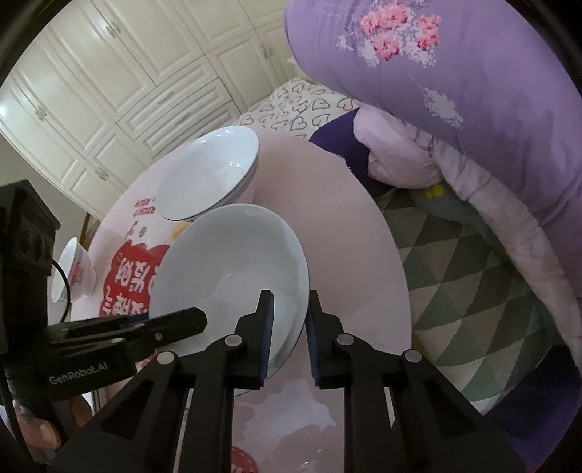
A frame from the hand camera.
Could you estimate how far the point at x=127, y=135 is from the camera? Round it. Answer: 125 cm
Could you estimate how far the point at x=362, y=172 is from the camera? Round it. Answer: 43 cm
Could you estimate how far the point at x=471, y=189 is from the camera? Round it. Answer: 28 cm
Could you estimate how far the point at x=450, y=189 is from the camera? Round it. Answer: 37 cm
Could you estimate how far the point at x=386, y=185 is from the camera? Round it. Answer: 46 cm
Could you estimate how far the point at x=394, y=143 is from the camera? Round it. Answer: 33 cm
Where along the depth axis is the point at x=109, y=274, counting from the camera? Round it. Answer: 28 cm
